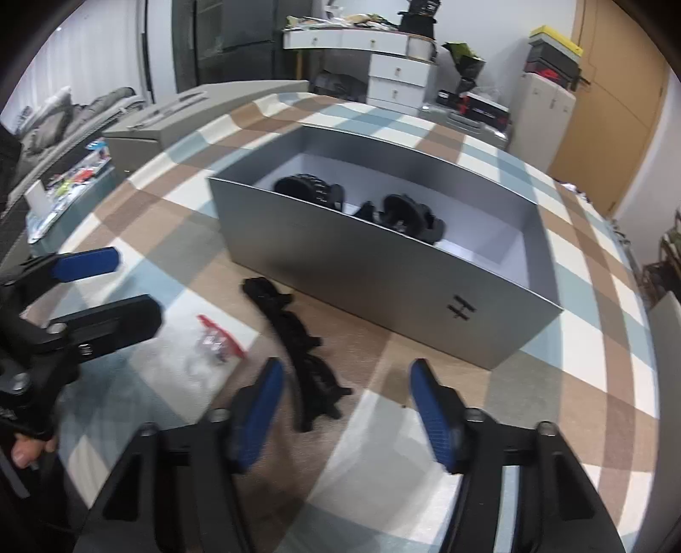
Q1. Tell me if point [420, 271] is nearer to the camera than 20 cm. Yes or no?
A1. yes

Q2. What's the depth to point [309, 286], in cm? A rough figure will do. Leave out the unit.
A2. 15

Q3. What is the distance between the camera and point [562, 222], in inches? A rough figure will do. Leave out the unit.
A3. 10

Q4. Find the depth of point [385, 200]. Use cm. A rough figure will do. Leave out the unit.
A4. 15

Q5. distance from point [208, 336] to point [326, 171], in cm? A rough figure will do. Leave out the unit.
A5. 15

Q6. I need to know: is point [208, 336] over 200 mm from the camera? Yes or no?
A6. no

